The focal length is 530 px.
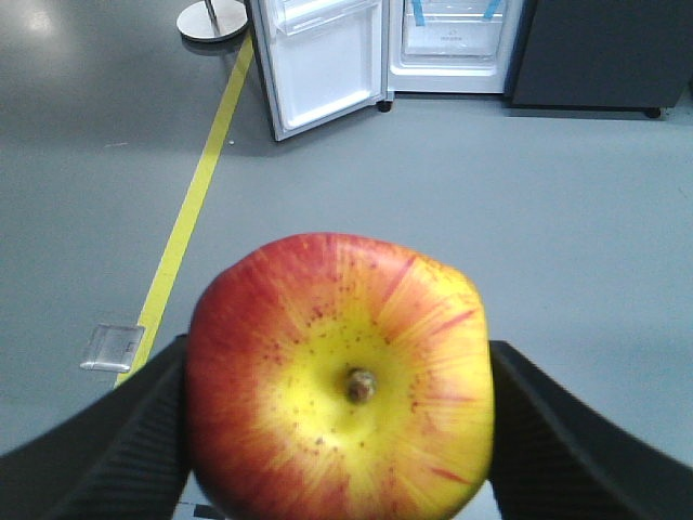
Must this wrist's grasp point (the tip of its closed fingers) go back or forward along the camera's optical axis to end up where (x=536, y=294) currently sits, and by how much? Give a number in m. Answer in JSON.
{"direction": "forward", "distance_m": 1.157}

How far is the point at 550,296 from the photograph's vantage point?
1.272 m

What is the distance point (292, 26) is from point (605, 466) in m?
1.348

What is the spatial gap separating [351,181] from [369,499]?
4.773 feet

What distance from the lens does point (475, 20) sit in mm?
1565

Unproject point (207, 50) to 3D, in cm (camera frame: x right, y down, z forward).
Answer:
(-50.7, -71.5, 197.8)

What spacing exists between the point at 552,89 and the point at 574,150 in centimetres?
19.4

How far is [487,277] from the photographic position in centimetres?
131.2

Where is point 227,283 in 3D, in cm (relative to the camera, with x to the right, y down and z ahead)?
(-2.3, 0.8, 10.6)

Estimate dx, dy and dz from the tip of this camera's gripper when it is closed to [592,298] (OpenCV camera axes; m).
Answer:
(0.582, 0.098, 1.142)

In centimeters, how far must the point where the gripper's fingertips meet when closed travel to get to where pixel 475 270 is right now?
125.2

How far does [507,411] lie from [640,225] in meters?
1.480

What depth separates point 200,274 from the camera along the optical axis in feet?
5.120

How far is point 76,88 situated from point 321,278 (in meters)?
2.077

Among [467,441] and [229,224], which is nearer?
[467,441]

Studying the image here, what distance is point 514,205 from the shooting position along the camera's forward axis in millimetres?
1448

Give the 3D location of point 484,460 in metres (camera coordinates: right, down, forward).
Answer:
(0.019, 0.029, 0.072)

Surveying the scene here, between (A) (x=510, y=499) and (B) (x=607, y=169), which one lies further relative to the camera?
(B) (x=607, y=169)

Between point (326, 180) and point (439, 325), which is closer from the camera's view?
point (439, 325)

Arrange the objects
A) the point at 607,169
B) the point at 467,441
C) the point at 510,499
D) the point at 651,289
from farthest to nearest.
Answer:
the point at 607,169 > the point at 651,289 > the point at 510,499 > the point at 467,441

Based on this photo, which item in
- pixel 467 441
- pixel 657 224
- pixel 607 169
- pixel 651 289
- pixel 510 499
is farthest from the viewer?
pixel 607 169

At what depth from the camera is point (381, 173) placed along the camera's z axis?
5.071ft

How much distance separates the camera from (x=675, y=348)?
1.178 meters

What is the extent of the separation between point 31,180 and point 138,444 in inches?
82.78

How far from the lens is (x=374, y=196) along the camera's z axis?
1.492 meters

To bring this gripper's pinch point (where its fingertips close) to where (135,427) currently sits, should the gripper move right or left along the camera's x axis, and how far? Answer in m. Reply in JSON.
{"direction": "left", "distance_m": 0.033}

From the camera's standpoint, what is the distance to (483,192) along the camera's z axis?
4.864 ft
